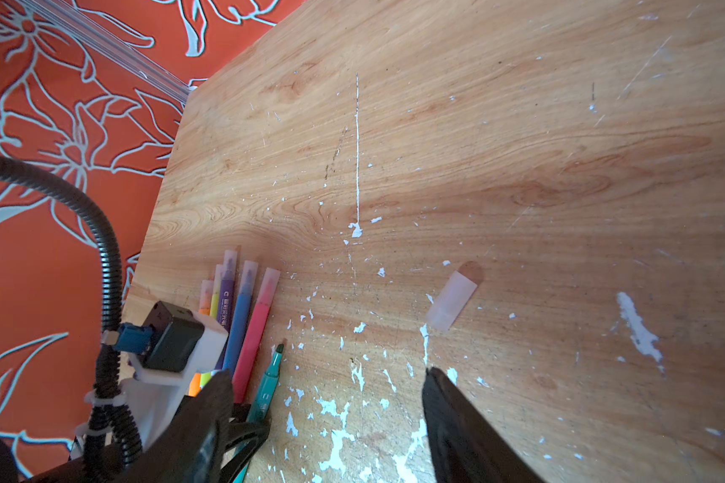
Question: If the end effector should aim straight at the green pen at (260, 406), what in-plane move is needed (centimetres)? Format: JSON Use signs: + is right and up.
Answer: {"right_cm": -5.9, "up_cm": -16.8}

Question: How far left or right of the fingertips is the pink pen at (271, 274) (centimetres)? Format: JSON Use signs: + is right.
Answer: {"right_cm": -5.6}

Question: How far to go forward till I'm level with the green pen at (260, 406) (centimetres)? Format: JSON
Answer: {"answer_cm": 9.8}

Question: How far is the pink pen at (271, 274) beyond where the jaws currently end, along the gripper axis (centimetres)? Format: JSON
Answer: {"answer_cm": 18.0}

